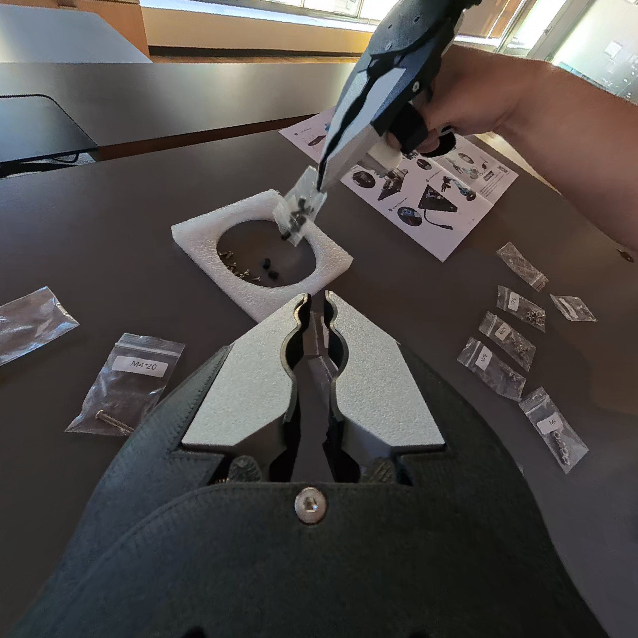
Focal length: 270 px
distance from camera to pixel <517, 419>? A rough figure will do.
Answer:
Approximately 24 centimeters.
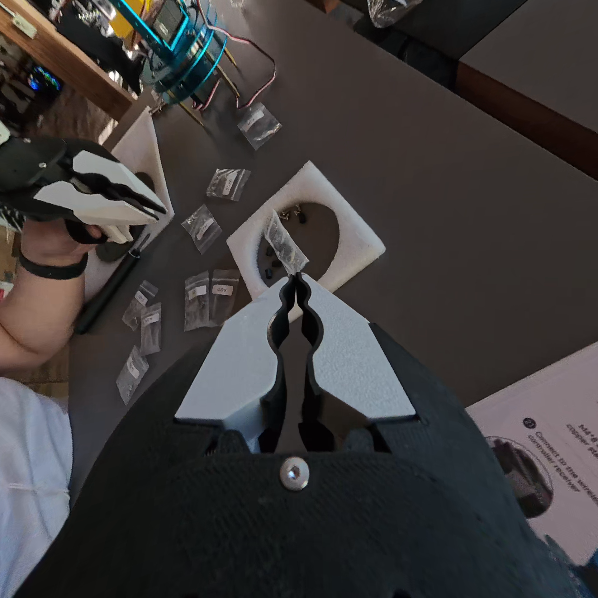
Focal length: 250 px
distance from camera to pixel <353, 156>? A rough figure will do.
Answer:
Approximately 23 centimeters.
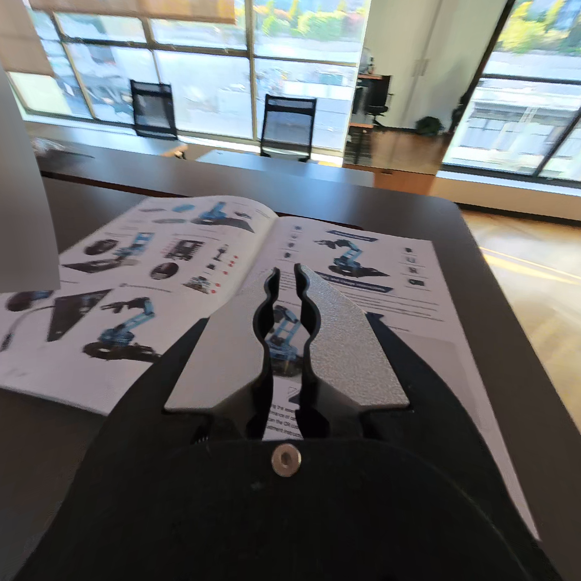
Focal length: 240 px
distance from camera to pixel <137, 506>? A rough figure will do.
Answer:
Approximately 4 centimeters.
